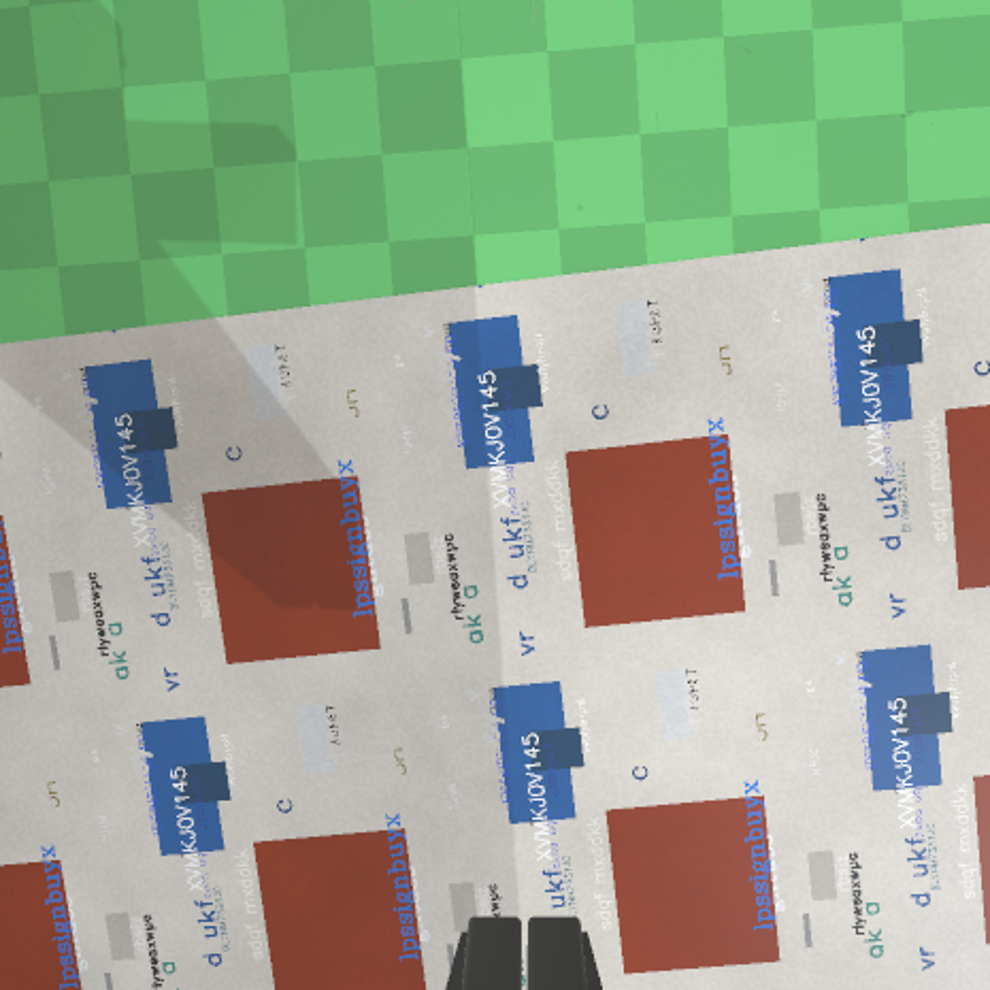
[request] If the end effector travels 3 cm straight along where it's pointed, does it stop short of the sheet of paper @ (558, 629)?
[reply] yes
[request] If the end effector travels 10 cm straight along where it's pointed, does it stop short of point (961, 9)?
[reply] no
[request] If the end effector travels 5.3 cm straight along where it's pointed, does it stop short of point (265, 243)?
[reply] yes
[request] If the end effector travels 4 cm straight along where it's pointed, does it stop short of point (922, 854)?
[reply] yes
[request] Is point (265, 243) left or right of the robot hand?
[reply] I'd say left.
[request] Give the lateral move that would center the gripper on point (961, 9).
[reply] 0.075 m right, approximately.
